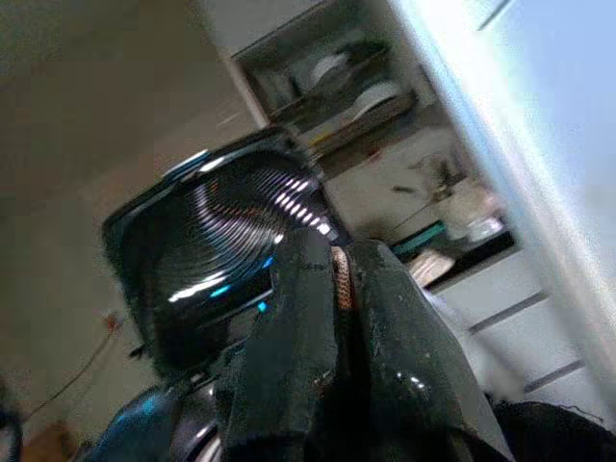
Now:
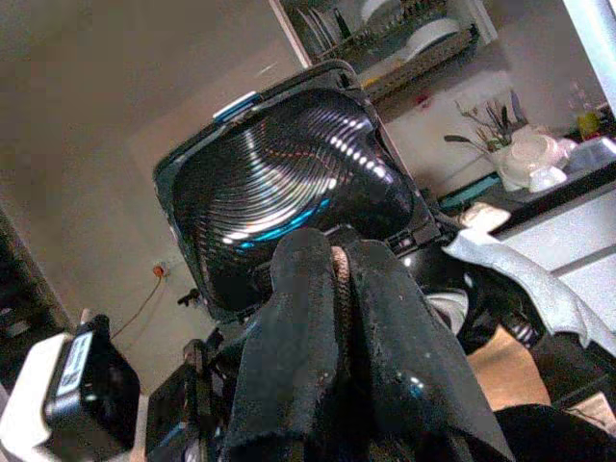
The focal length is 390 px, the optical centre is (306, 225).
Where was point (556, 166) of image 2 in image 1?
[492, 216]
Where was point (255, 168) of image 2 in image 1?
[205, 226]
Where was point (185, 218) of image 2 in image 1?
[133, 275]
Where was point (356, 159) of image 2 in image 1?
[300, 217]
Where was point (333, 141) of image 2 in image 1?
[279, 200]
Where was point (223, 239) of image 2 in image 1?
[171, 297]
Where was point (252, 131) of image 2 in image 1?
[203, 188]
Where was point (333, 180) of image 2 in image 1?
[279, 237]
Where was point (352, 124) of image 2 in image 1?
[297, 184]
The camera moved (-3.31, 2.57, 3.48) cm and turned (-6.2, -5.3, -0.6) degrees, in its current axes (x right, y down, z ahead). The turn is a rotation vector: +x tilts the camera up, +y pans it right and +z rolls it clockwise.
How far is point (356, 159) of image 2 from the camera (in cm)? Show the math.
Match in image 1: (300, 217)
Lens distortion: small
Without the rotation = (300, 217) rotated by (6.2, 5.3, 0.6) degrees = (337, 175)
Shift in x = 337 - 356 = -19 px
Pixels from centre = 337 - 306 = 31 px
Depth = (focal length · move right - pixels from centre · move ahead) / shift = (390 · (-3.31) - 31 · 3.48) / (-19) = (-1290.9 - 107.88) / (-19) = -1398.78 / (-19) = 73.6 cm
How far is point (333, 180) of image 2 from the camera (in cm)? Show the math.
Match in image 1: (279, 237)
Lens distortion: small
Without the rotation = (279, 237) rotated by (6.2, 5.3, 0.6) degrees = (315, 195)
Shift in x = 315 - 333 = -18 px
Pixels from centre = 315 - 306 = 9 px
Depth = (focal length · move right - pixels from centre · move ahead) / shift = (390 · (-3.31) - 9 · 3.48) / (-18) = (-1290.9 - 31.32) / (-18) = -1322.22 / (-18) = 73.5 cm
